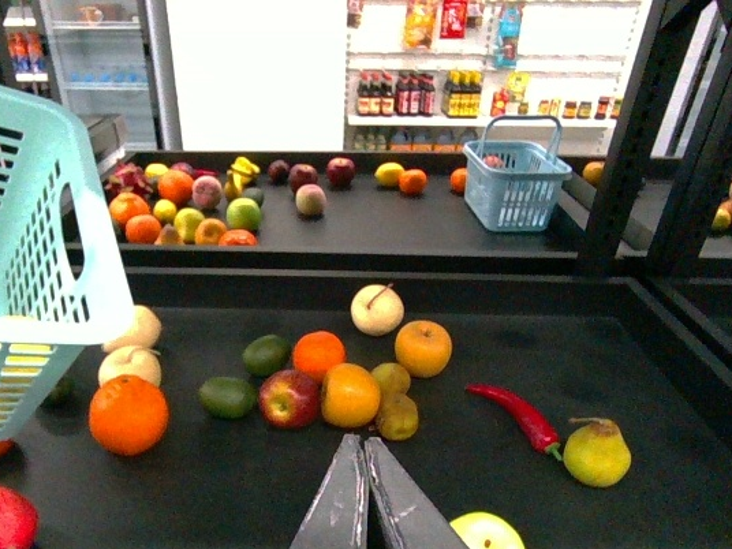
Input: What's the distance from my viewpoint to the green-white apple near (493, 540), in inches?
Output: 19.9 in
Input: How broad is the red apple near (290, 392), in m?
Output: 0.078 m
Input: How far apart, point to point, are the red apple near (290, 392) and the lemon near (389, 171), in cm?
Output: 114.7 cm
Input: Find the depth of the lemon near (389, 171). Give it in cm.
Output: 165.7 cm
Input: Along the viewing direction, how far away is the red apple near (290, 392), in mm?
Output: 698 mm
